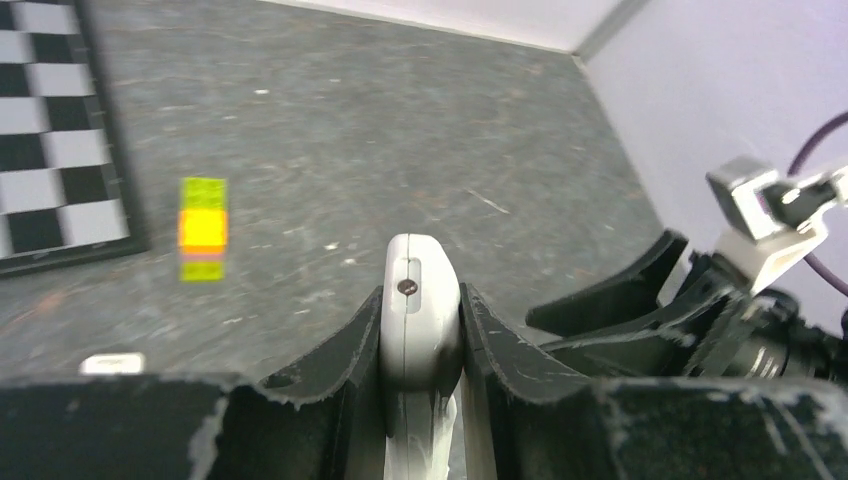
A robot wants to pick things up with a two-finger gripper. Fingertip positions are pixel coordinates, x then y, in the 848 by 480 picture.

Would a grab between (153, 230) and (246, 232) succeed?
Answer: Yes

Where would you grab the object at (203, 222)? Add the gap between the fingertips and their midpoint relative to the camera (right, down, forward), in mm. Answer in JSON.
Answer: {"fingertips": [[168, 232], [234, 234]], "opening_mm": 52, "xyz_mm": [-202, -7, 380]}

